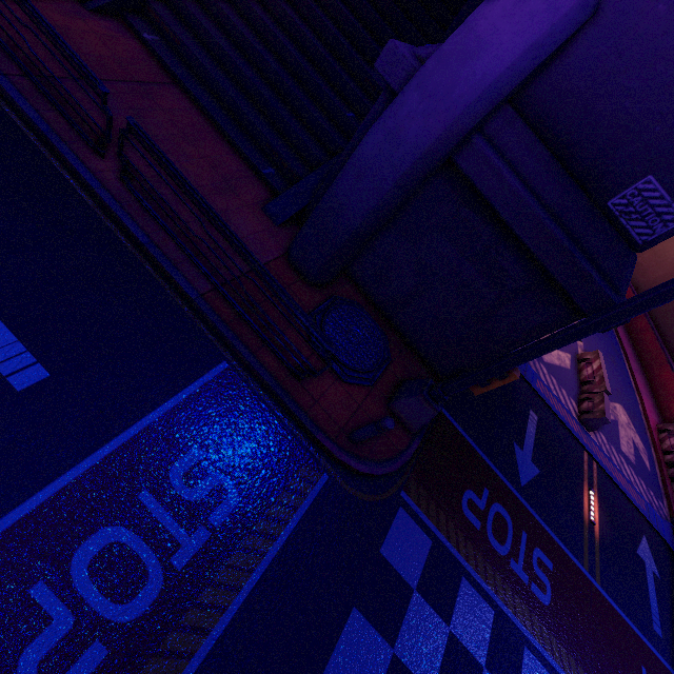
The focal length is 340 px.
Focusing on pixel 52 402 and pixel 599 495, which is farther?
pixel 599 495

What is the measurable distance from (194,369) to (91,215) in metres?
3.15

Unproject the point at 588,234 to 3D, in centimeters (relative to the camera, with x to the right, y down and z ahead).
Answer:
(422, -172, 566)

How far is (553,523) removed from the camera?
8.71 metres

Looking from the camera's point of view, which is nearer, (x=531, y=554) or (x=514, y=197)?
(x=514, y=197)

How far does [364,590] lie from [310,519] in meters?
1.39

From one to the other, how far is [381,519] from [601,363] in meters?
13.3

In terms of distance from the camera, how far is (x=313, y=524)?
5332mm

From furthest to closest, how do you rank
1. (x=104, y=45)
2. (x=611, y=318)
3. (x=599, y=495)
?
(x=599, y=495) → (x=104, y=45) → (x=611, y=318)

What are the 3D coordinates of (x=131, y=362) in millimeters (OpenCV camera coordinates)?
(-3028, 380, 4957)

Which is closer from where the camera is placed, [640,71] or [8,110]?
[640,71]

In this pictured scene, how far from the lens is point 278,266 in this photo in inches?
285

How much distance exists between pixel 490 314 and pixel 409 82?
14.5ft

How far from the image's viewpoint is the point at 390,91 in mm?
6012

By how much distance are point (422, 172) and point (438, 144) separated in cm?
43

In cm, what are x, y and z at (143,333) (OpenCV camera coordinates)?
(-301, -6, 525)

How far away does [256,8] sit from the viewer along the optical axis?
28.9 feet

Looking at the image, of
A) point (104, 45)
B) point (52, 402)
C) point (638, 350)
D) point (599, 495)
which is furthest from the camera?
point (638, 350)

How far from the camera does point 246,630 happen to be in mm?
4270

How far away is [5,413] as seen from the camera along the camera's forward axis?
3963 mm

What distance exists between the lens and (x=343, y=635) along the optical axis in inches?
191

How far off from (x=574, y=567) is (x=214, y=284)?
10746mm

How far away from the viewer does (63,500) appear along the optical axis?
12.8 feet
